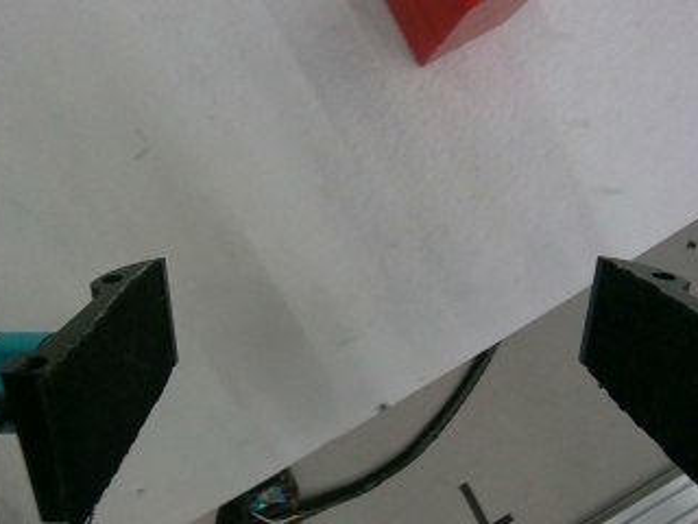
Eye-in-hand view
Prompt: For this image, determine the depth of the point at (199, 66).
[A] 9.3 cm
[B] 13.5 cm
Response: B

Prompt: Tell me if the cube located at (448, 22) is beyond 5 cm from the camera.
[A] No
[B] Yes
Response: B

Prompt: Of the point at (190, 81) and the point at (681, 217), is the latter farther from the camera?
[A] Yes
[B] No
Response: A

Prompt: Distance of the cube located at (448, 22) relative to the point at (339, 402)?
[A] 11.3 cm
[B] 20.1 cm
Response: A

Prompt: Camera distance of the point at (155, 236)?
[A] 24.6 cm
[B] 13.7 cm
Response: B

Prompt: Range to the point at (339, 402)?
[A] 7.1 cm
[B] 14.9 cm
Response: B

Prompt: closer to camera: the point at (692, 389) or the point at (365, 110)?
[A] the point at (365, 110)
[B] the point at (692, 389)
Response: B

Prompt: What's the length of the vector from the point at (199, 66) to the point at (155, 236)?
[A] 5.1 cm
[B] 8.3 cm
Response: A

